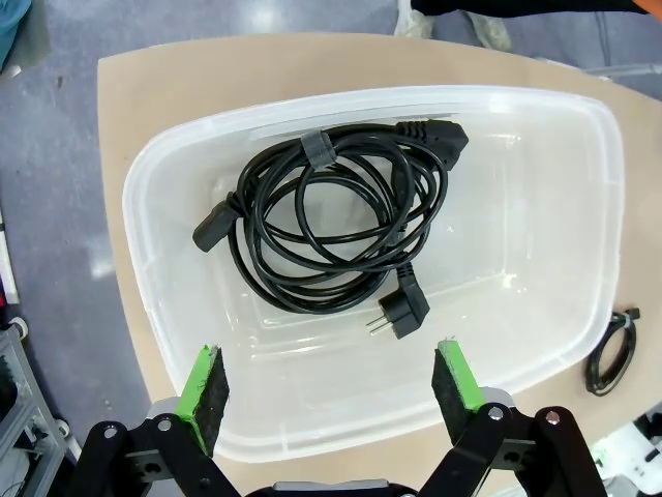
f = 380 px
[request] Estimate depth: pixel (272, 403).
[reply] 26.1cm.
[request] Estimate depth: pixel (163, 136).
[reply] 15.8cm.
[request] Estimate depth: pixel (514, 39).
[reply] 113.5cm.
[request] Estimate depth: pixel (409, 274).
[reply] 29.1cm.
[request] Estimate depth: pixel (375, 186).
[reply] 27.9cm.
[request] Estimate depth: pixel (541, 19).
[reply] 112.5cm.
